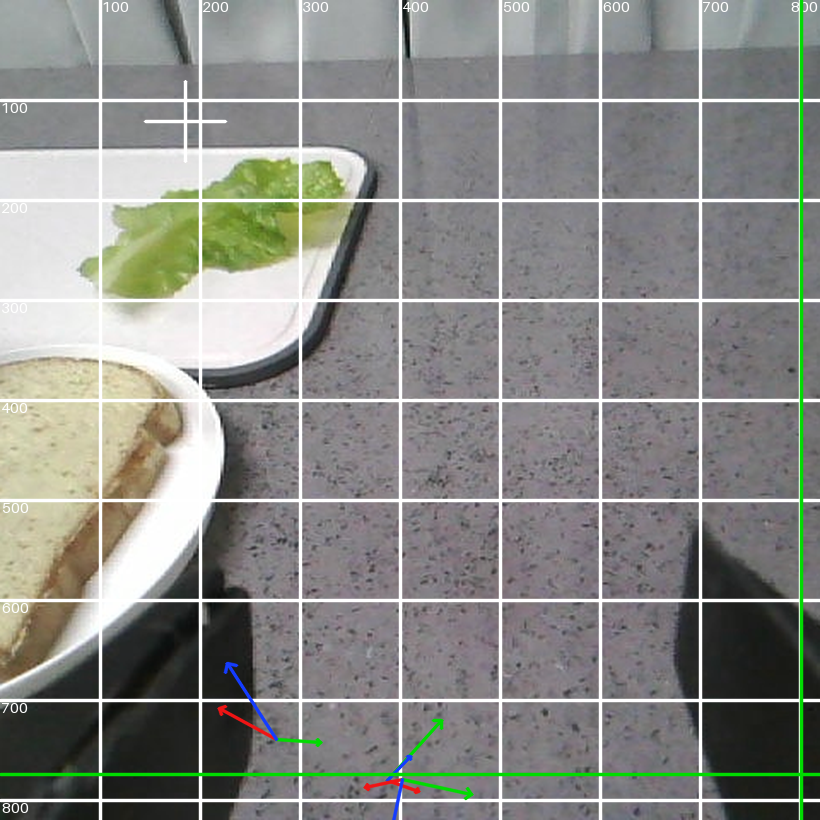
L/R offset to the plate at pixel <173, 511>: left: 10.7 centimetres
